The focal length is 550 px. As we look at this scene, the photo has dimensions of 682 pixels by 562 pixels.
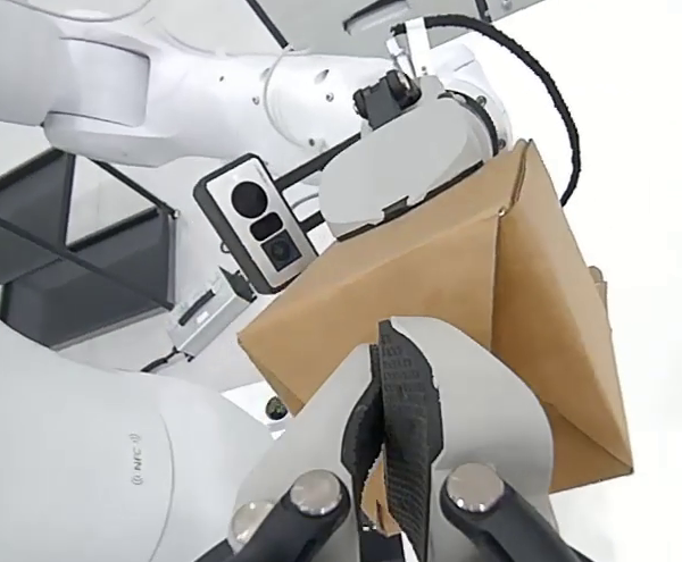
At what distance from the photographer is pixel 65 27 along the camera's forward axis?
0.438 m

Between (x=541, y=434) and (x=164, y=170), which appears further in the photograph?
(x=164, y=170)

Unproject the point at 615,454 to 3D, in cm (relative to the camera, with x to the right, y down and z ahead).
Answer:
(6.9, 4.4, 12.7)

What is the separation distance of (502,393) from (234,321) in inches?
65.18

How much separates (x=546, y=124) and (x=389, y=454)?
599 mm

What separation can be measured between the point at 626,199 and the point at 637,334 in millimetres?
149

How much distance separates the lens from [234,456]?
51.0cm

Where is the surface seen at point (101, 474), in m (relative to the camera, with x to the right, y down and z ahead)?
(-0.160, 0.128, 0.371)

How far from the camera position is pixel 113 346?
1870 mm

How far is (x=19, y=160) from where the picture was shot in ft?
7.635

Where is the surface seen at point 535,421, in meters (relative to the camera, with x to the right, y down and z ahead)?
(0.033, 0.025, 0.091)

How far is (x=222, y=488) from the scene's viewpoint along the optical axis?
476mm

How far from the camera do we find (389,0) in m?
1.004

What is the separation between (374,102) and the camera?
231mm

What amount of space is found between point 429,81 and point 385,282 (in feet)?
0.513

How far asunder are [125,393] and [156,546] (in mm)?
118

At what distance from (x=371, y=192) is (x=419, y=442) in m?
0.109

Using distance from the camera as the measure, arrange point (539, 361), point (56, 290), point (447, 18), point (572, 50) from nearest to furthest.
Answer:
point (539, 361), point (447, 18), point (572, 50), point (56, 290)

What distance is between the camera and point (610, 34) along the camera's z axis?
631mm

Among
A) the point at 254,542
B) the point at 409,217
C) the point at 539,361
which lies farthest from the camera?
the point at 409,217

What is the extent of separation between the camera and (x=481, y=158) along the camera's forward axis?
17.8 centimetres

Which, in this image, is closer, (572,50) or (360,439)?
(360,439)
